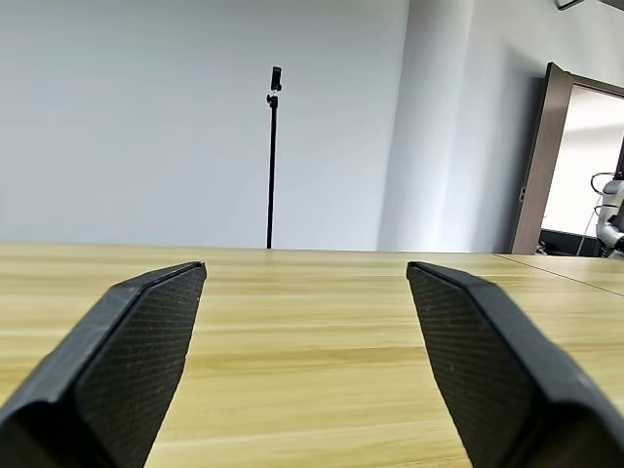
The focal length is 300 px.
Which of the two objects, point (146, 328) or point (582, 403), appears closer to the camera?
point (582, 403)

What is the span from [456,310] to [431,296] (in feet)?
0.046

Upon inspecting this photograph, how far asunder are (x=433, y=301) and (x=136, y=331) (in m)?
0.076

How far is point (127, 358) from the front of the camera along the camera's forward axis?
62 mm

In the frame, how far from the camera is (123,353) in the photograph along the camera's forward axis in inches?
2.38

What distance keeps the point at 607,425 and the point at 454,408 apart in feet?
0.123

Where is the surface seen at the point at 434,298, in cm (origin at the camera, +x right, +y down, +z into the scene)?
(3.5, 1.4, 8.4)

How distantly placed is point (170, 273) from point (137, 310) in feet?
0.057

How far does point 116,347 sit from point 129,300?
0.41 inches

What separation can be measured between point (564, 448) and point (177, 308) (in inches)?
3.45

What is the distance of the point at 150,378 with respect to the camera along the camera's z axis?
0.229 feet

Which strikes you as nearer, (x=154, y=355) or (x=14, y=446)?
(x=14, y=446)

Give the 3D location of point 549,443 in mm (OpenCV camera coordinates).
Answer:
(40, 32, 49)

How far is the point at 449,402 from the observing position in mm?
78

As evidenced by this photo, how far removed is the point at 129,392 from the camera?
0.205 feet

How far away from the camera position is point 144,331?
67mm

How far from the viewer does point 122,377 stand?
0.060 meters

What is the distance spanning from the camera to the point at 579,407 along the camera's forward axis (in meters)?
0.045

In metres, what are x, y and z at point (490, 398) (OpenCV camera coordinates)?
(0.037, 0.030, 0.061)

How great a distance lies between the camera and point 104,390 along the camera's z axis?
5.6 cm
